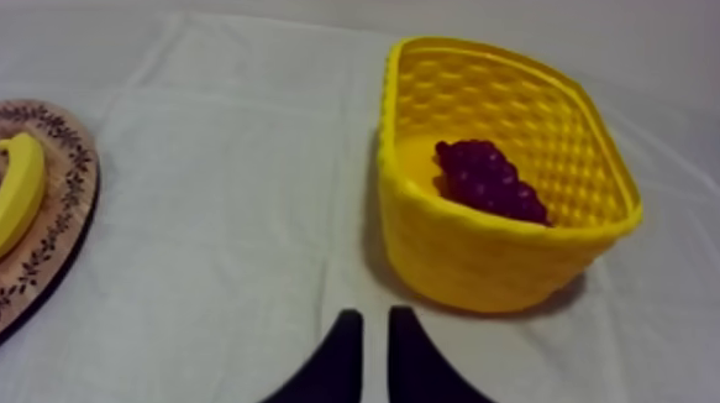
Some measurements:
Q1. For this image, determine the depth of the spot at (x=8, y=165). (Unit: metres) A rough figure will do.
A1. 0.35 m

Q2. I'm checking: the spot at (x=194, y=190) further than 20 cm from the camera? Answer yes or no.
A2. yes

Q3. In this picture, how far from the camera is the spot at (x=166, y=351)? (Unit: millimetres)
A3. 278 mm

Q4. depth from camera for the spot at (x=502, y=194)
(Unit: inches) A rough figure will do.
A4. 14 in

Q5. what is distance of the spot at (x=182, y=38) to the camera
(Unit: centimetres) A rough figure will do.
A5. 54 cm

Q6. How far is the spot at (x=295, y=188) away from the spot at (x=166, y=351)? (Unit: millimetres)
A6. 172 mm

